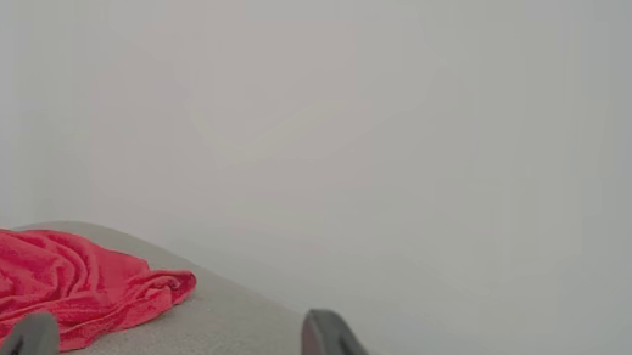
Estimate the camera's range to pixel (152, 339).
41.5 centimeters
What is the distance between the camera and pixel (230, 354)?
41.8 centimeters
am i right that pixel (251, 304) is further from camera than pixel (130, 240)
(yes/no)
no
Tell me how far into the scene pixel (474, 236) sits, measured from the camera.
57.3 centimeters
